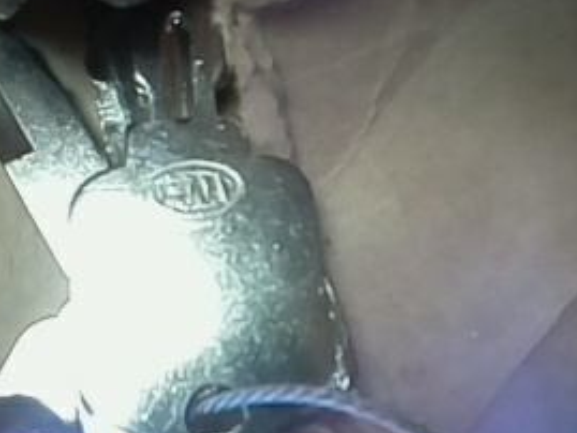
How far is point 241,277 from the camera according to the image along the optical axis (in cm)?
7.0

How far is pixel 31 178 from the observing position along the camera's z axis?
0.072 meters

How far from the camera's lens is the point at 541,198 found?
0.074 m

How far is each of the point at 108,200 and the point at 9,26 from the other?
0.021 m

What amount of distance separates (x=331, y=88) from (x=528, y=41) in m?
0.022

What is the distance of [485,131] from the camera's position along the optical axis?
0.075 meters

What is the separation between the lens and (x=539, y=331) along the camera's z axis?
0.237ft

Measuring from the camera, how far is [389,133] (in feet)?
0.243

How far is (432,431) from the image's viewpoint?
0.071 m

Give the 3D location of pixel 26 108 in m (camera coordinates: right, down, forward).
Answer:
(-0.027, -0.011, 0.073)

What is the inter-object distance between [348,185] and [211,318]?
0.019 meters

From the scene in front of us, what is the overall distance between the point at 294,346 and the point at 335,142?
0.021 meters

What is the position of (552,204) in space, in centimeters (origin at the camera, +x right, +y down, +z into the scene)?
(2.8, -0.1, 7.4)

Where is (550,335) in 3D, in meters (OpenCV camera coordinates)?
(0.027, 0.012, 0.072)

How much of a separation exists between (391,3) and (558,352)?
40mm

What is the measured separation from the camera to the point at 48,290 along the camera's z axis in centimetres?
7.2

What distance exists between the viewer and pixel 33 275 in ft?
0.237
